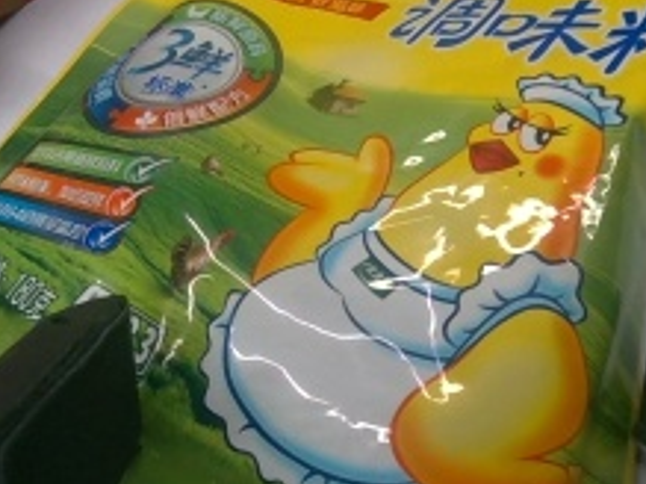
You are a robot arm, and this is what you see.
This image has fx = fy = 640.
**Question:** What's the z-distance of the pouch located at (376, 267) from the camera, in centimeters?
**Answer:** 10 cm

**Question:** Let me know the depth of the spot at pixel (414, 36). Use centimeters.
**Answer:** 13 cm

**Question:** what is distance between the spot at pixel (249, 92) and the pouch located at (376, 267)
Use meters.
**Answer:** 0.05 m

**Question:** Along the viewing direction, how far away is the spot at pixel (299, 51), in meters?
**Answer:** 0.13 m

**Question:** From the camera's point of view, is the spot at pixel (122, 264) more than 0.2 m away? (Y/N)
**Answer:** N

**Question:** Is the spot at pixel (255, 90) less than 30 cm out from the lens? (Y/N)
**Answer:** Y

